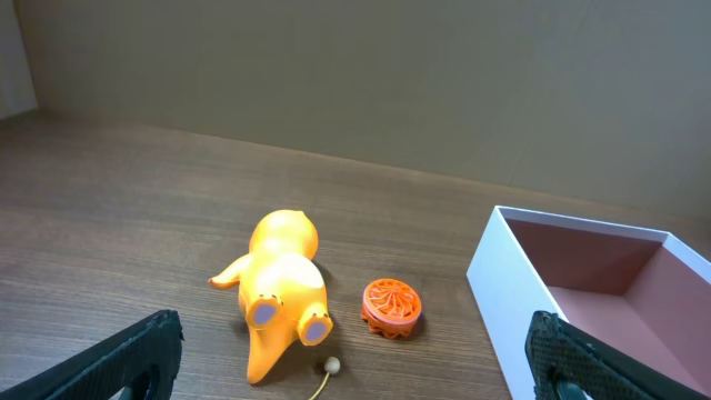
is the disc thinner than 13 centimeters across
yes
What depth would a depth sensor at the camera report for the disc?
30.7 centimeters
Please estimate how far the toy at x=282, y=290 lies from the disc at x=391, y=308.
10.7 centimeters
